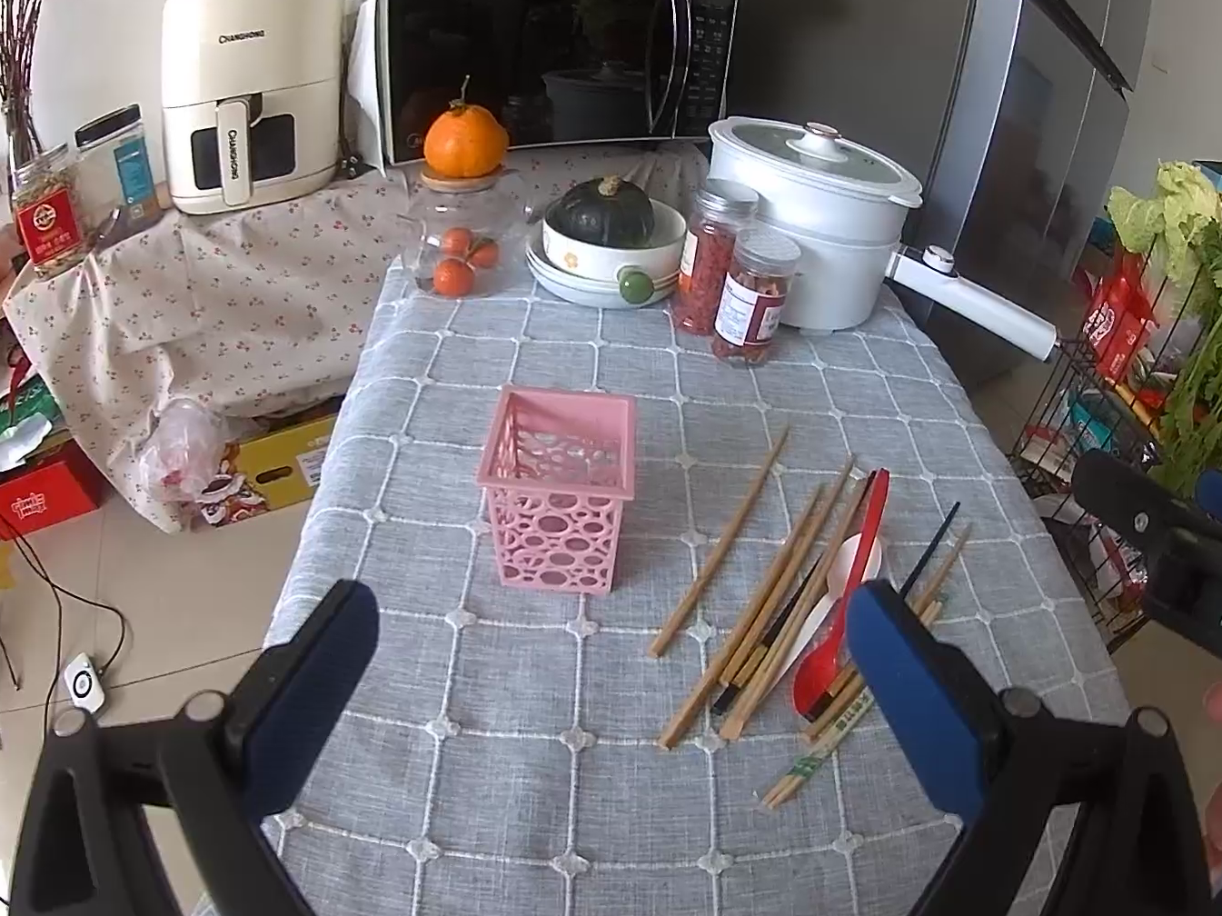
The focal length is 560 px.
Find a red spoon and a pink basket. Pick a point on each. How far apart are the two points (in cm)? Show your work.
Red spoon: pixel (818, 671), depth ≈ 29.0 cm
Pink basket: pixel (555, 522), depth ≈ 28.8 cm
Offset in the image plane ≈ 17.7 cm
Depth offset = 29.0 − 28.8 = 0.2 cm
Straight-line distance = √(offset in the image plane² + depth offset²) = √(17.7² + 0.2²) = 17.7 cm
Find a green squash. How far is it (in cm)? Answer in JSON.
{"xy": [606, 211], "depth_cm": 51.8}
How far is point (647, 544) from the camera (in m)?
0.36
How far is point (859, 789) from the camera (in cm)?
23.8
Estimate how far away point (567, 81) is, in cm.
56.9
